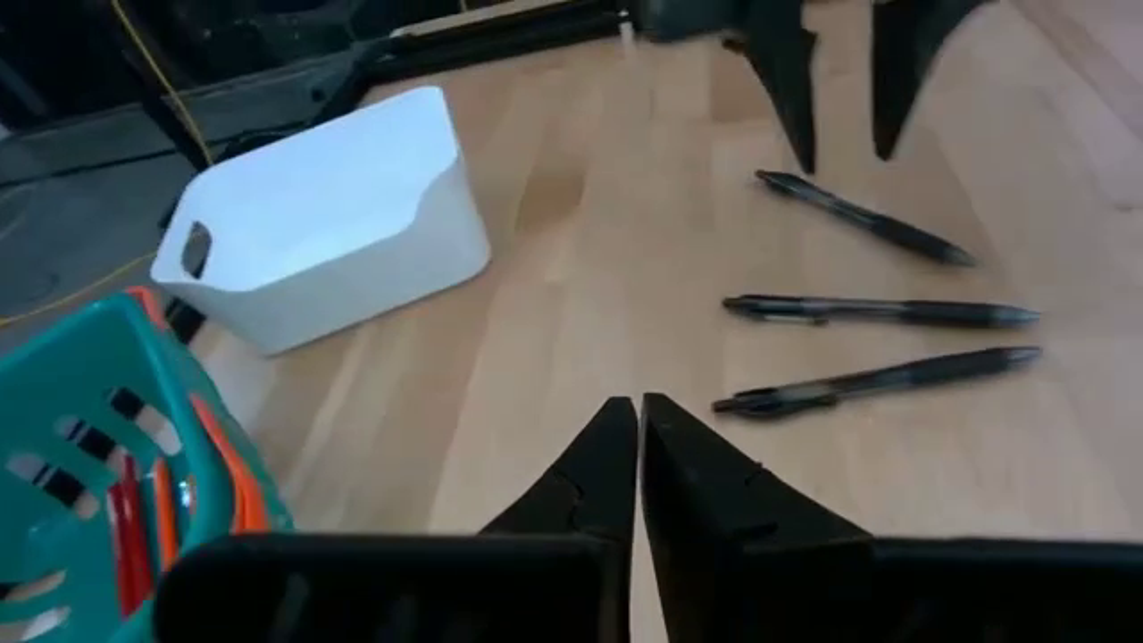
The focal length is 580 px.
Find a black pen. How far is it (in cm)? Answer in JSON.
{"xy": [895, 231], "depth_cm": 31.6}
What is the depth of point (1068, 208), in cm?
30.7
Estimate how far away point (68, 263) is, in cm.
254.2
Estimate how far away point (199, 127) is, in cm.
300.3
